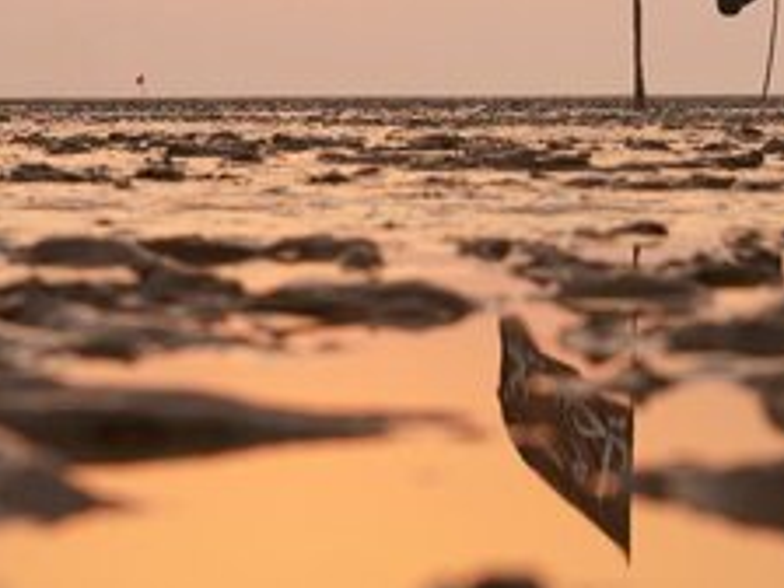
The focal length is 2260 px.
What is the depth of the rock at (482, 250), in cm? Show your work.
Endpoints: (457, 247), (515, 247)
Real size ≈ 40.9 cm
Size in pixels = 515 - 457 = 58 px
Distance = focal length · real size / size in pixels = 2260 · 40.9 / 58 = 1593.7 cm
